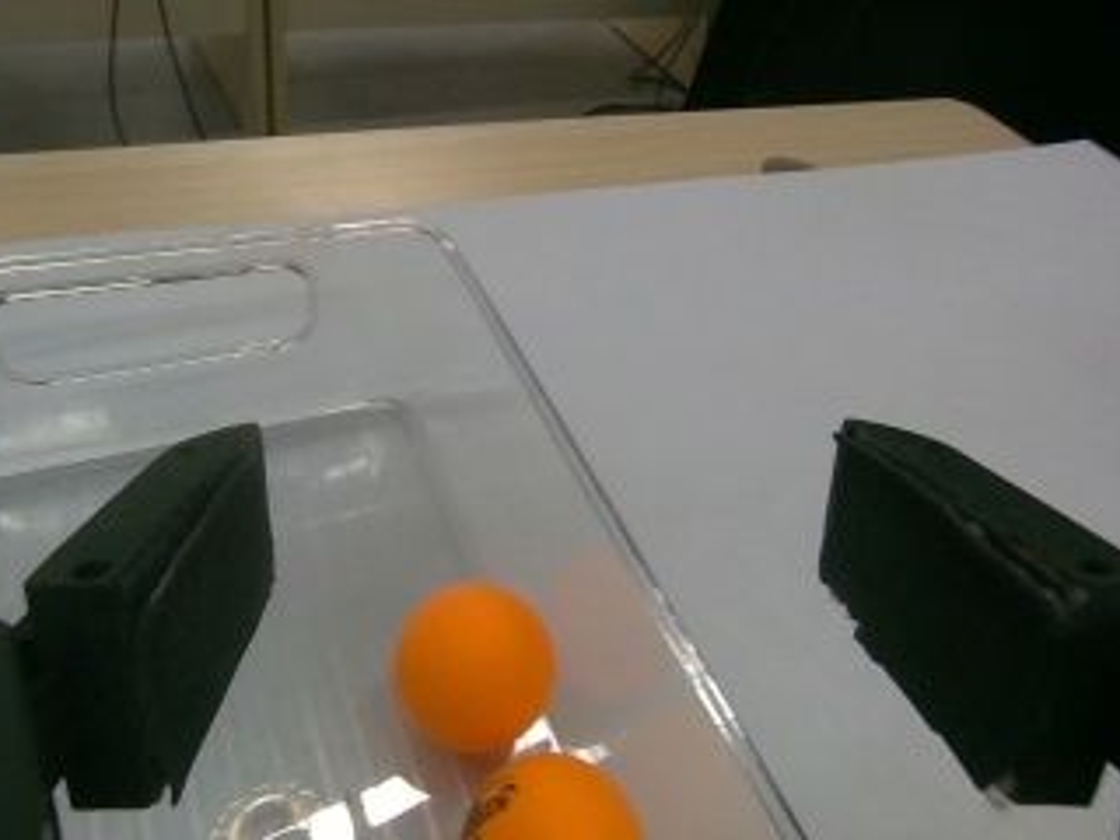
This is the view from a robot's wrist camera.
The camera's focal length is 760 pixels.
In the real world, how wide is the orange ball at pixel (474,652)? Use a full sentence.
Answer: The estimated width of the orange ball at pixel (474,652) is 3.8cm.
